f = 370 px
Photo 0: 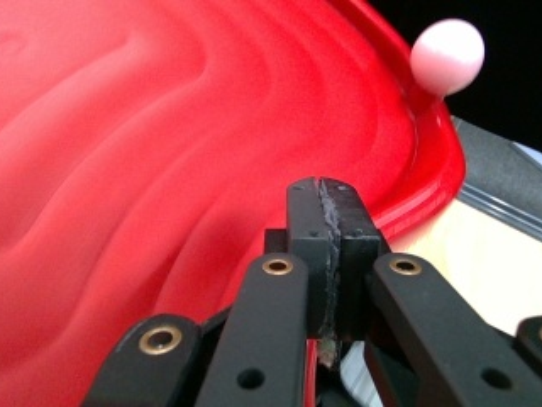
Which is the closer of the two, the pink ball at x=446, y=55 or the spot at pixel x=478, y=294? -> pink ball at x=446, y=55
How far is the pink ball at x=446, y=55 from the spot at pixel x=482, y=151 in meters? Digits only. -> 1.379
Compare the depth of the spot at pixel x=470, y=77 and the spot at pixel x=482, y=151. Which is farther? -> spot at pixel x=482, y=151
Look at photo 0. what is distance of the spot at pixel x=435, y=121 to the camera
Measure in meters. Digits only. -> 0.182
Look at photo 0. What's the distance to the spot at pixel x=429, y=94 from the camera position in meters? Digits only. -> 0.184
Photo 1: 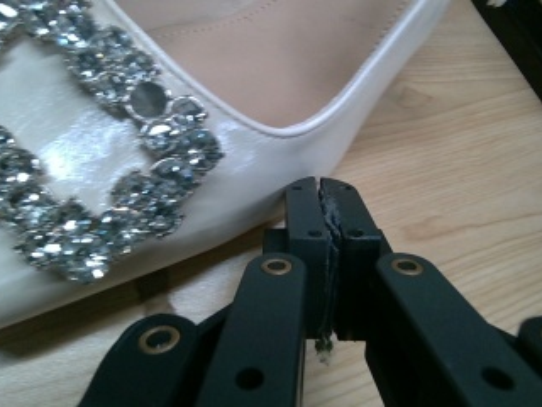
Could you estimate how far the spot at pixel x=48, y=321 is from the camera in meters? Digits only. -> 0.090
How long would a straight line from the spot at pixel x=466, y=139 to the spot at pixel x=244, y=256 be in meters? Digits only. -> 0.124
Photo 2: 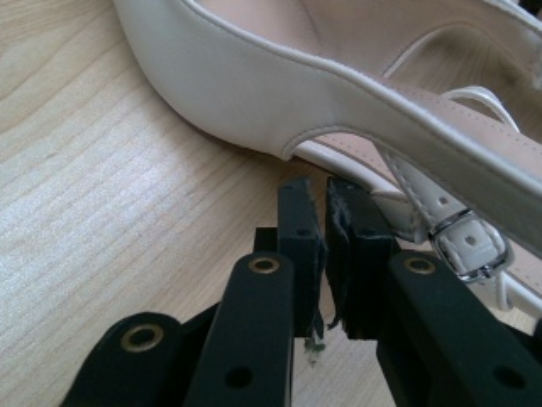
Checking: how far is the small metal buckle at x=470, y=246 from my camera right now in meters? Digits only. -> 0.072
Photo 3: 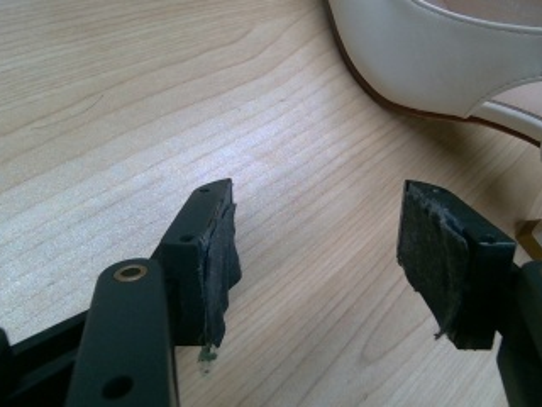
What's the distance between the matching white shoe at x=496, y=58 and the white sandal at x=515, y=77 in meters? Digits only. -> 0.009
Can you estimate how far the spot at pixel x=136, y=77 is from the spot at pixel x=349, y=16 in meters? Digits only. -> 0.093
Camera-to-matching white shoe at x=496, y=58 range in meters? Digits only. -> 0.118
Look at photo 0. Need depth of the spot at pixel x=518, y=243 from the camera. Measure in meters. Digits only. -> 0.517
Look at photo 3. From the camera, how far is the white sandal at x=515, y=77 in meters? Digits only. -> 0.115
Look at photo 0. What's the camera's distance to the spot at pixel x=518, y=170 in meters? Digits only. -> 1.309
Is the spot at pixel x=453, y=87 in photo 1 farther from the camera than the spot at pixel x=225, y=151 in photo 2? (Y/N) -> Y
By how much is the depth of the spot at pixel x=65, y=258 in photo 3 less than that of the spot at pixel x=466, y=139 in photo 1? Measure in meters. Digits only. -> 0.059
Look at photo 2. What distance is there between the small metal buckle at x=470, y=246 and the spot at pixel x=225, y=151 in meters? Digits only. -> 0.088
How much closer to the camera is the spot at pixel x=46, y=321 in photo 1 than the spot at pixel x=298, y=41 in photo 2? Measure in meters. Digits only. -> 0.065
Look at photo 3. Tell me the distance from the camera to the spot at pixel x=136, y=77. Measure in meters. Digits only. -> 0.132
